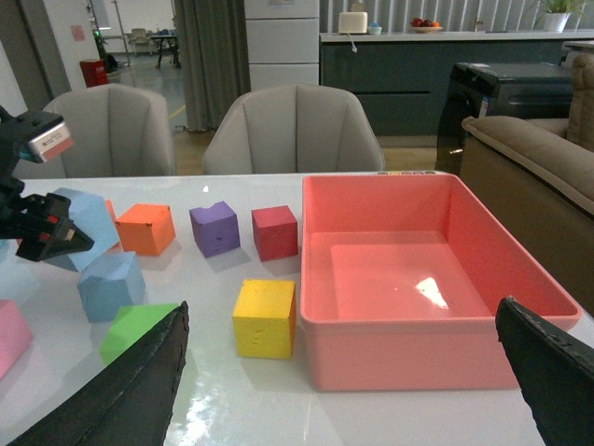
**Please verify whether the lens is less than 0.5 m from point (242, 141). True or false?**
False.

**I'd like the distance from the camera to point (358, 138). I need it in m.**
0.996 m, roughly.

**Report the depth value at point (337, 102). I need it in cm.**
Somewhere near 103.2 cm.

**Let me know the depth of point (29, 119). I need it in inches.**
I'd estimate 13.0 in.

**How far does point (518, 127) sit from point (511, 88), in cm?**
41.2 cm

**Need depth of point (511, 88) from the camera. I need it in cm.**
I'd estimate 170.5 cm.

